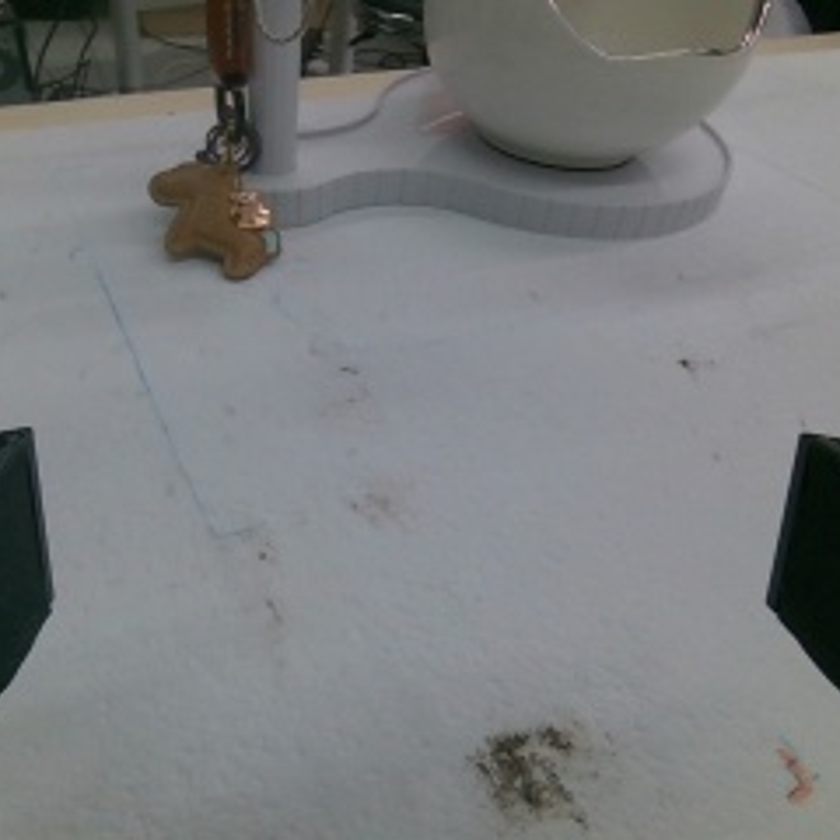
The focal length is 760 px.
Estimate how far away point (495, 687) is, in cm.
16.5
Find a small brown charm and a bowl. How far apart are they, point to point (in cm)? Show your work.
Small brown charm: pixel (222, 222), depth: about 27.8 cm
Bowl: pixel (582, 78), depth: about 27.8 cm
Offset across the image: about 14.3 cm
Depth offset = 27.8 - 27.8 = 0.0 cm
Straight-line distance = sqrt(offset across the image^2 + depth offset^2) = sqrt(14.3^2 + 0.0^2) = 14.3 cm
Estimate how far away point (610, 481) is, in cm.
21.2
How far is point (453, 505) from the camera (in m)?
0.20
